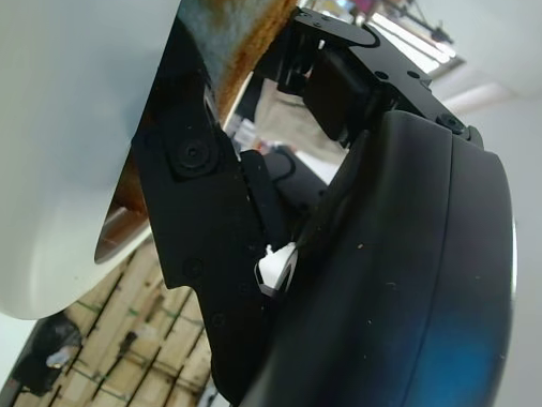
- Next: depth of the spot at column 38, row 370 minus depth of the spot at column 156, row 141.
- The spot at column 38, row 370 sits deeper in the scene than the spot at column 156, row 141, by 2.59 meters.
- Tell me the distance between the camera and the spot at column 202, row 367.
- From the viewpoint of this photo, the spot at column 202, row 367 is 3.11 meters away.
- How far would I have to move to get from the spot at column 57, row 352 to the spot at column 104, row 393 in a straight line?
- Measured point to point, the spot at column 57, row 352 and the spot at column 104, row 393 are 0.52 meters apart.
